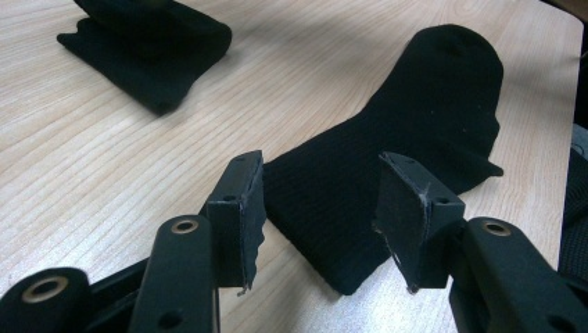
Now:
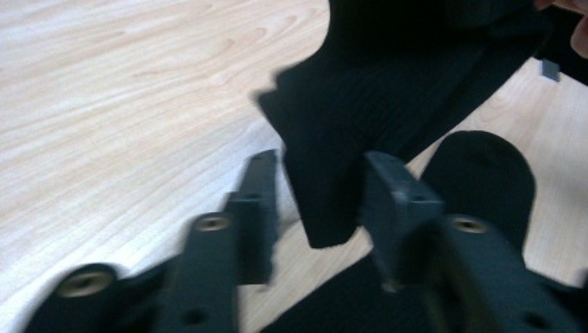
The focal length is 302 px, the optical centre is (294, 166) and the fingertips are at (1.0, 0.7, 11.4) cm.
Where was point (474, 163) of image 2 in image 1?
[445, 50]
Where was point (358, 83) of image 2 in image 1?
out of view
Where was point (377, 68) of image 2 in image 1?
out of view
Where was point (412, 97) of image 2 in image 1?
out of view
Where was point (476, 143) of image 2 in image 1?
[445, 35]
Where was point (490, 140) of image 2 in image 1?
[459, 32]
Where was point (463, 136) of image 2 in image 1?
[434, 30]
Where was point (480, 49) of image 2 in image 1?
out of view
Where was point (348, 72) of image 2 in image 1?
out of view
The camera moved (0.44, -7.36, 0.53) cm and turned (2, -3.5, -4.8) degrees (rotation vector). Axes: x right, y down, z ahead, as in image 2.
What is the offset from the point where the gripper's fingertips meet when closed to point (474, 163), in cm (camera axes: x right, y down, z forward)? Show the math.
Same point in image 1: (445, 50)
Lens distortion: small
Corrected for the turn = (445, 50) rotated by (-2, 3.5, 4.8) degrees = (476, 72)
Parallax in y = 72 − 163 = -91 px
Pixels from centre = 72 − 166 = -94 px
Depth = (focal length × move down − pixels from centre × move ahead) ÷ parallax = (302 × (-7.36) − (-94) × 0.53) ÷ (-91) = (-2222.72 − (-49.82)) ÷ (-91) = -2172.9 ÷ (-91) = 23.9 cm
Right of the camera ≈ 14.5 cm
Down from the camera ≈ -0.3 cm
From the fingertips = (right, down, depth) − fingertips = (14.5, -0.3, 23.9) − (1.0, 0.7, 11.4) = (13.5, -1.0, 12.5) cm
Is that point where the fingertips would close? no
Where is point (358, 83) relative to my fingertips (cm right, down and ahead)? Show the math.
Same point in image 1: out of view, so can't triangulate
Depth by eye ≈ 10.9 cm
Right of the camera = (x − centre x) × depth ÷ focal length = (358 − 294) × 10.9 ÷ 302 = 2.3 cm
Down from the camera = (y − centre y) × depth ÷ focal length = (83 − 166) × 10.9 ÷ 302 = -3.0 cm
From the fingertips = (right, down, depth) − fingertips = (2.3, -3.0, 10.9) − (1.0, 0.7, 11.4) = (1.3, -3.7, -0.5) cm
Is that point where the fingertips would close? no
